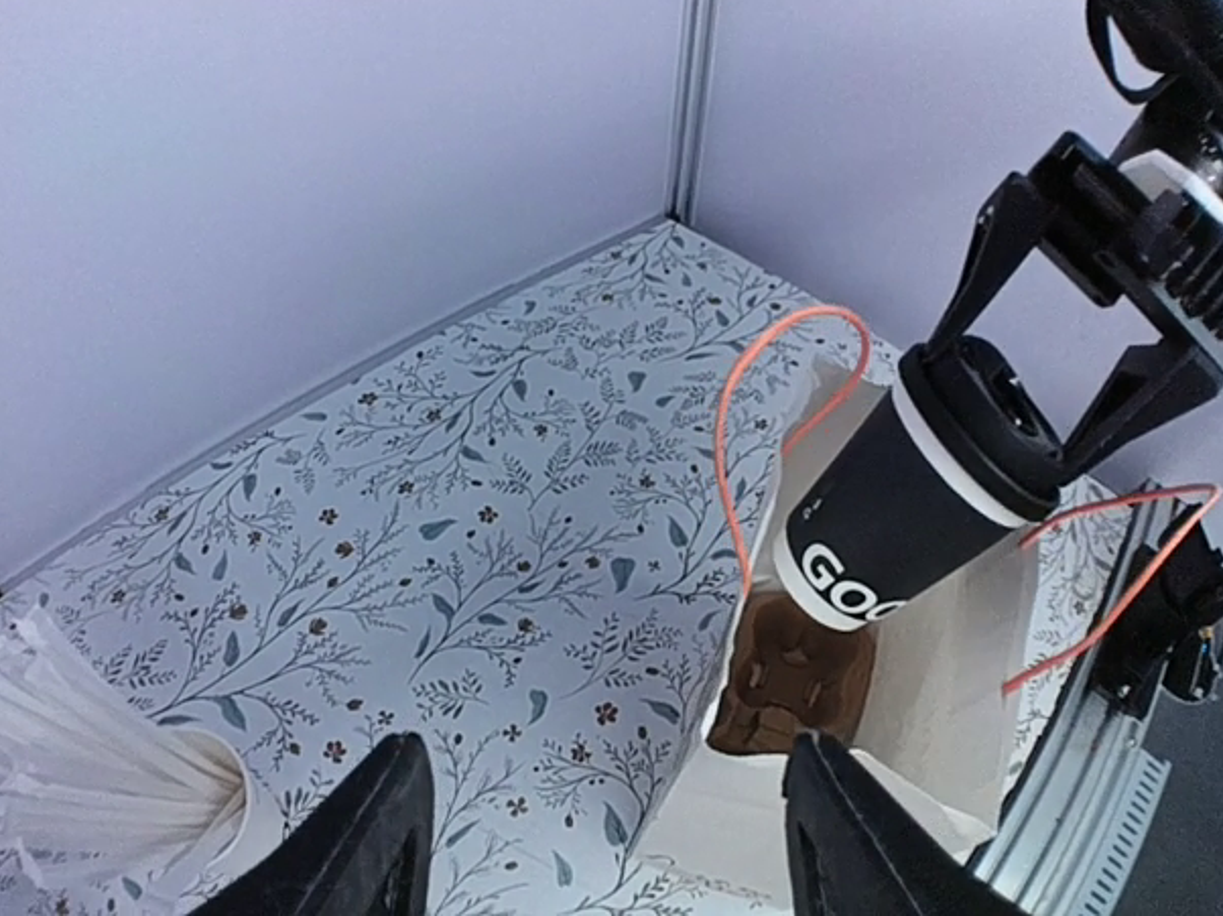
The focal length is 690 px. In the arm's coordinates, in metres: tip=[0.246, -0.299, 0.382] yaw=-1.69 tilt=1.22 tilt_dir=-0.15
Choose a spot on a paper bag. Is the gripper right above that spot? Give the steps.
Paper bag: pixel (963, 711)
Going straight down, the gripper lands at: (571, 914)
Offset right in the picture ≈ 0.158 m
Offset up in the picture ≈ 0.056 m
Picture right, in the arm's axes = (cos(yaw), sin(yaw)) = (cos(-1.69), sin(-1.69)) = (-0.119, -0.993)
Picture up, in the arm's axes = (-sin(yaw), cos(yaw)) = (0.993, -0.119)
Move = offset right × picture right + offset up × picture up = 0.158 × (-0.119, -0.993) + 0.056 × (0.993, -0.119) = (0.037, -0.164) m
Target = tip + move = (0.246, -0.299) + (0.037, -0.164) = (0.283, -0.463) m
Distance to move = √(0.037² + (-0.164)²) = 0.168 m
Lined up (within 0.02 m)? 0.168 ≥ 0.02, so no
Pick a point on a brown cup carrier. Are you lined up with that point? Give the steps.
Brown cup carrier: pixel (801, 673)
Going straight down, the gripper lands at: (571, 914)
Offset right in the picture ≈ 0.162 m
Offset up in the picture ≈ 0.166 m
Picture right, in the arm's axes = (cos(yaw), sin(yaw)) = (cos(-1.69), sin(-1.69)) = (-0.119, -0.993)
Picture up, in the arm's axes = (-sin(yaw), cos(yaw)) = (0.993, -0.119)
Move = offset right × picture right + offset up × picture up = 0.162 × (-0.119, -0.993) + 0.166 × (0.993, -0.119) = (0.146, -0.181) m
Target = tip + move = (0.246, -0.299) + (0.146, -0.181) = (0.392, -0.480) m
Distance to move = √(0.146² + (-0.181)²) = 0.233 m
Lined up (within 0.02 m)? 0.233 ≥ 0.02, so no
